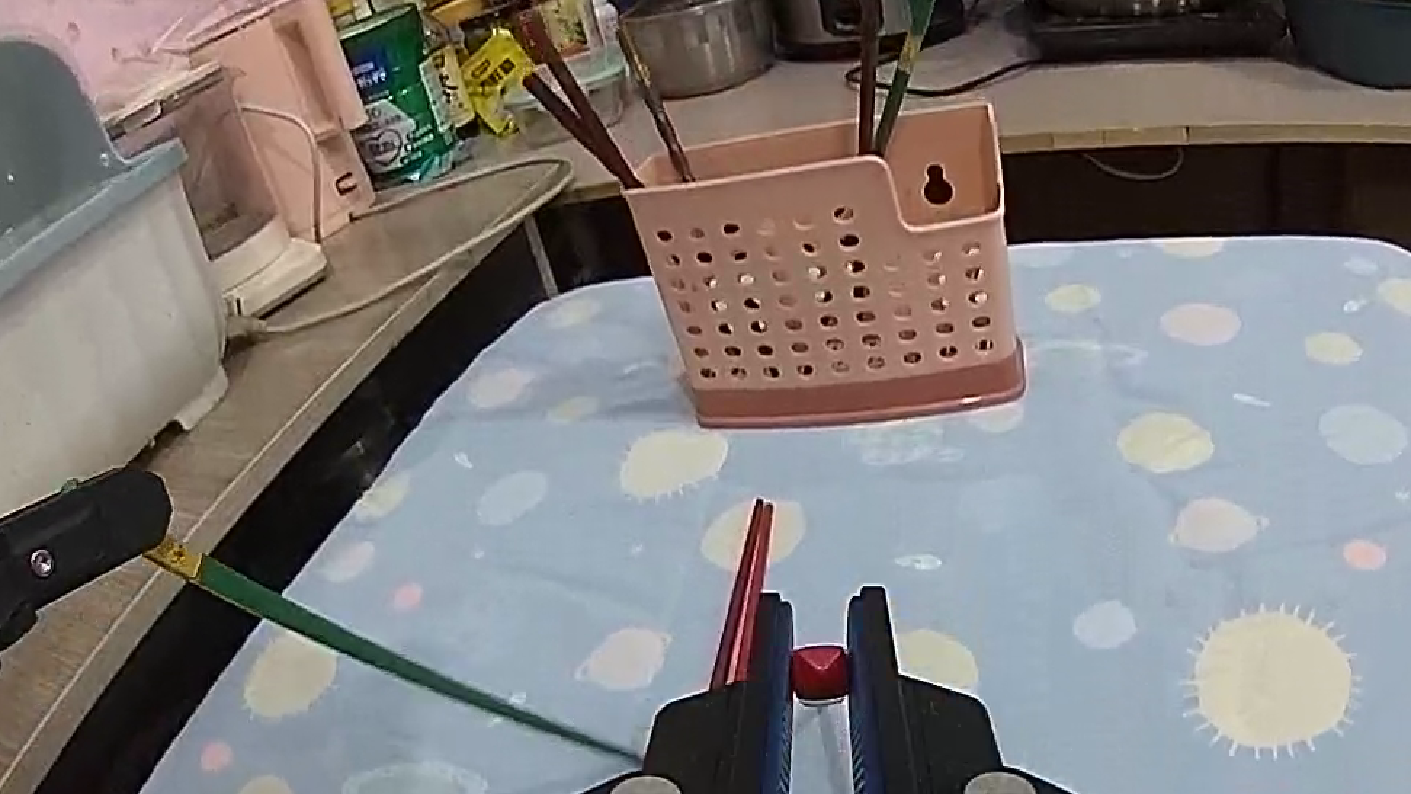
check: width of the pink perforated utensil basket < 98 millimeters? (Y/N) N
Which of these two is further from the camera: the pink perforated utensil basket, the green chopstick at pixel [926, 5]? The pink perforated utensil basket is the more distant one.
